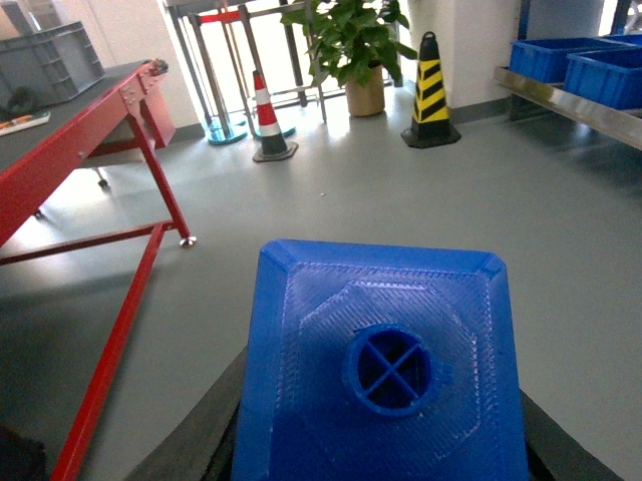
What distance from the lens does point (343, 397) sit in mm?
63

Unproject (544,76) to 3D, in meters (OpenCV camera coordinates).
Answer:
(1.121, -0.916, 2.090)

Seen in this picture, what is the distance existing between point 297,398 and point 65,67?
1827mm

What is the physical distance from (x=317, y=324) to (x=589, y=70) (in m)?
2.257

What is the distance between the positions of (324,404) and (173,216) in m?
2.056

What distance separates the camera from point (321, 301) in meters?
0.066

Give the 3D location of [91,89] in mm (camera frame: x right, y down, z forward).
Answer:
(-932, -638, 1575)

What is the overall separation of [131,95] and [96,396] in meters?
1.184

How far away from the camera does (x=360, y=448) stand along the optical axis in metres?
0.062

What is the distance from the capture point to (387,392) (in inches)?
2.47

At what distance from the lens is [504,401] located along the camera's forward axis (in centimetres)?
6.4

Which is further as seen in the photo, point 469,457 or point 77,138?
point 77,138

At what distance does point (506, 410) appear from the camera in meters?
0.064

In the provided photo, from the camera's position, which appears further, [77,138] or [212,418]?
[77,138]

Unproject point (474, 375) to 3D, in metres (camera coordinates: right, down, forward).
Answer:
(0.023, 0.020, 0.064)

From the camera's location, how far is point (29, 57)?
4.386 feet

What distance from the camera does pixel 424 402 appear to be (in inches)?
2.43

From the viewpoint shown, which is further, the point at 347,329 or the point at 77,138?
the point at 77,138

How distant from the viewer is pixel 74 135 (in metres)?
1.187

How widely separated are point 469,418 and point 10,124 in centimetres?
160.6
